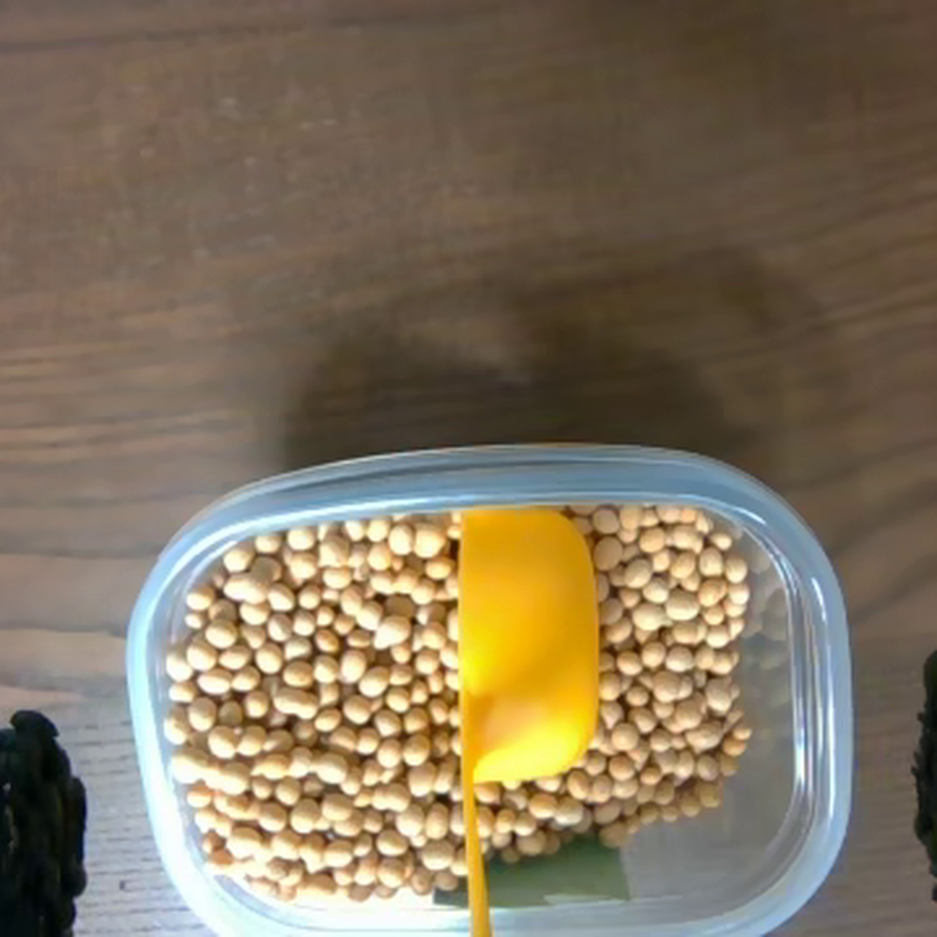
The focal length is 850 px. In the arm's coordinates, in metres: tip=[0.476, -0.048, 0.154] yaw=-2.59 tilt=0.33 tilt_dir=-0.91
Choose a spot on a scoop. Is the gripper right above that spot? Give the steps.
Scoop: pixel (529, 623)
Where the gripper would land: (483, 571)
Offset right in the image ≈ 0.010 m
Offset up in the image ≈ -0.012 m
Image right, in the arm's axes = (cos(yaw), sin(yaw)) = (cos(-2.59), sin(-2.59)) = (-0.852, -0.524)
Image up, in the arm's axes = (-sin(yaw), cos(yaw)) = (0.524, -0.852)
Move = offset right × image right + offset up × image up = 0.010 × (-0.852, -0.524) + (-0.012) × (0.524, -0.852) = (-0.015, 0.005) m
Target = tip + move = (0.476, -0.048) + (-0.015, 0.005) = (0.461, -0.043) m
Length of the move = √((-0.015)² + 0.005²) = 0.016 m
Lined up (within 0.02 m)? 0.016 < 0.02, so yes
